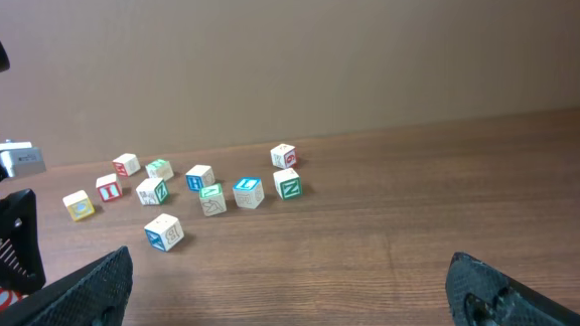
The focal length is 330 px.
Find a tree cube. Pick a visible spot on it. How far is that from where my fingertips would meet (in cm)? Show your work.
Where the fingertips would meet: pixel (289, 267), depth ≈ 9.5 cm
Tree cube: pixel (164, 230), depth ≈ 38.4 cm
Forward = object depth − fingertip depth = 38.4 − 9.5 = 28.9 cm
Right of the fingertips ≈ -14.7 cm
Down from the fingertips ≈ 6.3 cm
Straight-line distance = √(forward² + right² + down²) = √(28.9² + (-14.7)² + 6.3²) = 33.0 cm
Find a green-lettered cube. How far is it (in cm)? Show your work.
Location: (285, 177)
Opposite edges: (284, 170), (291, 198)
Span in pixels = √((291 − 284)² + (198 − 170)²) = 29 px
Actual span ≈ 3.9 cm
Depth = focal length × actual span / span in pixels = 330 × 3.9 / 29 = 44.4 cm
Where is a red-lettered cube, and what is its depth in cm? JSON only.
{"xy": [108, 184], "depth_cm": 51.7}
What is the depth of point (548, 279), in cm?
28.5
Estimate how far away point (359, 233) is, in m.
0.371
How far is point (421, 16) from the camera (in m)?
0.526
